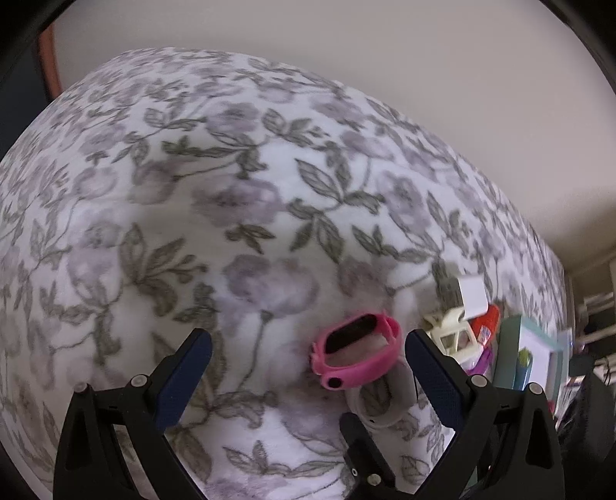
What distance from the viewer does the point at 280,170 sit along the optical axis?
0.202 metres

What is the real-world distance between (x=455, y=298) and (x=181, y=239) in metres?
0.232

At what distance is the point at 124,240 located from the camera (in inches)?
5.76

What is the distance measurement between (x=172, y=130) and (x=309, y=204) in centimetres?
17.3

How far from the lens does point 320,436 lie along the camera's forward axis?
134mm

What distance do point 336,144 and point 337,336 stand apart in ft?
0.644

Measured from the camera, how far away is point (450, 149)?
11.92 inches

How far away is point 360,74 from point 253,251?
340 mm

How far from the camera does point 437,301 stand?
19.4cm

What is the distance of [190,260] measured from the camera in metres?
0.156

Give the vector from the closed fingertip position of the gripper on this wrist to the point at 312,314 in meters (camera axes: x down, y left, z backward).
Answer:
(0.000, -0.004, -0.034)

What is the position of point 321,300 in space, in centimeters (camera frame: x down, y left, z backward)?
(2.6, -1.0, -16.9)

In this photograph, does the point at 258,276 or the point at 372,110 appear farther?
the point at 372,110

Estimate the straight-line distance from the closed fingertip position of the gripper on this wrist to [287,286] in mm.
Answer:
43

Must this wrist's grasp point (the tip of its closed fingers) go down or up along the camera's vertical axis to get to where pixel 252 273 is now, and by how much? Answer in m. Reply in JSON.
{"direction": "up", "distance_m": 0.028}

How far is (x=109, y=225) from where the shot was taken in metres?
0.146

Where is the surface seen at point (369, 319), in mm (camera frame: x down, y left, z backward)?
(38, -43, -155)

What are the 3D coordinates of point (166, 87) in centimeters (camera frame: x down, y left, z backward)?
(-25.1, 19.9, -21.9)

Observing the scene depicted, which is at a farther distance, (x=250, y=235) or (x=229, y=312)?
(x=250, y=235)

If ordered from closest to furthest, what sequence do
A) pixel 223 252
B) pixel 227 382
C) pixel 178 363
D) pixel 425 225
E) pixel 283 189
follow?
1. pixel 178 363
2. pixel 227 382
3. pixel 223 252
4. pixel 283 189
5. pixel 425 225

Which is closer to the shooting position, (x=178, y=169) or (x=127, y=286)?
(x=127, y=286)

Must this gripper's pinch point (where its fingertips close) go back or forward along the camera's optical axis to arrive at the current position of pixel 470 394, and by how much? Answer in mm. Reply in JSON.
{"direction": "back", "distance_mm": 73}

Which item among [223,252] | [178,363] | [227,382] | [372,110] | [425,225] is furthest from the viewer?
[372,110]

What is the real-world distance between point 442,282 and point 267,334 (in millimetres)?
163

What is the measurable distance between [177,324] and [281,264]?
86 mm

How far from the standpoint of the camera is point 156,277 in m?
0.145

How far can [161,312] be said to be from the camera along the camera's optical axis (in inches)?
5.45
